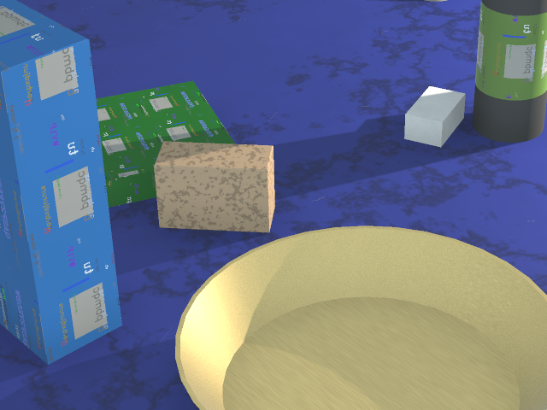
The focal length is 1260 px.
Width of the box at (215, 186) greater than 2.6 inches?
yep
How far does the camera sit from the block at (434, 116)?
Depth: 40.8 inches.
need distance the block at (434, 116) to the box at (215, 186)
I get 8.5 inches.
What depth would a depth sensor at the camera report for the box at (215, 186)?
The box at (215, 186) sits about 36.4 inches away.
